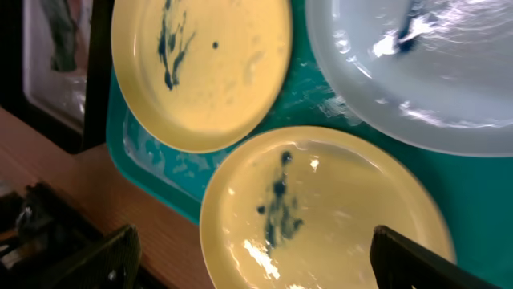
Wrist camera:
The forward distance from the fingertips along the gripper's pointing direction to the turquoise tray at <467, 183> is 7.0 centimeters.
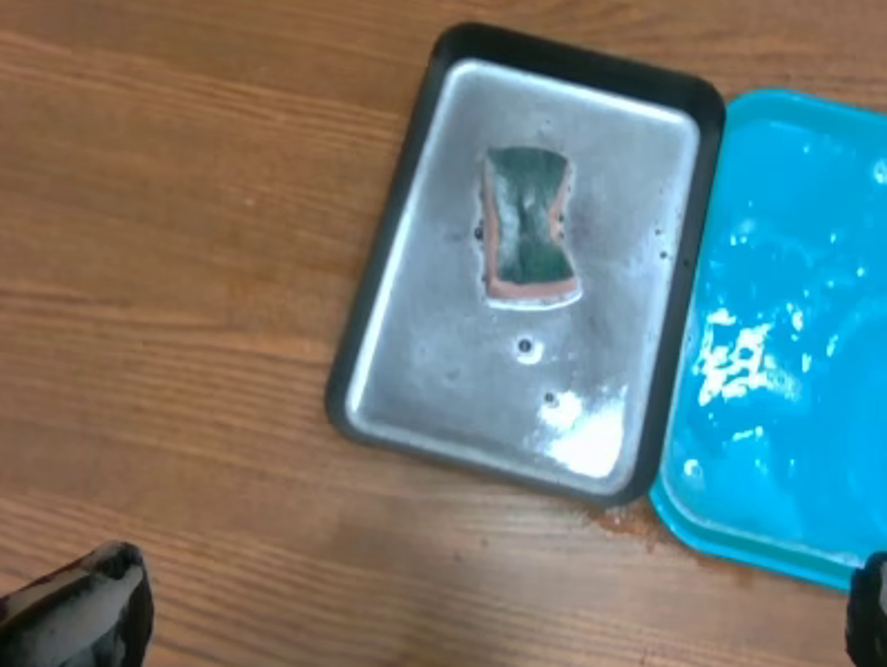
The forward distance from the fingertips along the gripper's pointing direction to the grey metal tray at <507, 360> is 30.9 centimeters.
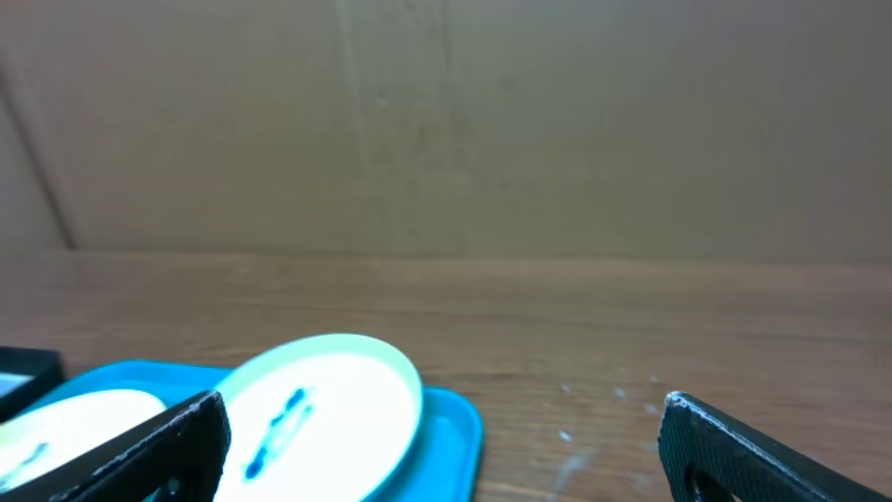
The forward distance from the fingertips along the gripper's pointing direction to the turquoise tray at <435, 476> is 14.4 centimeters.
